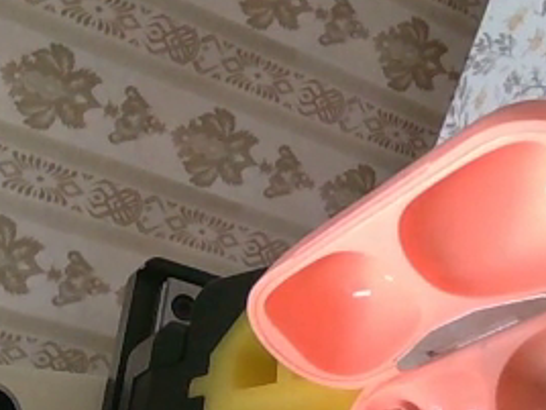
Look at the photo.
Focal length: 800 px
**Estimate depth: pixel (373,282). (in cm)**
Around 10.4 cm.

**Estimate depth: pixel (324,5). (in cm)**
Around 70.8 cm.

**Estimate depth: pixel (420,372). (in cm)**
Around 9.8 cm.

**Estimate depth: pixel (492,274). (in cm)**
Around 9.4 cm.

**Estimate depth: pixel (463,276). (in cm)**
Around 9.6 cm.

**Estimate depth: pixel (496,84). (in cm)**
Around 58.8 cm.

**How far does the camera sit from pixel (47,64)? (in cm)**
Around 66.4 cm.

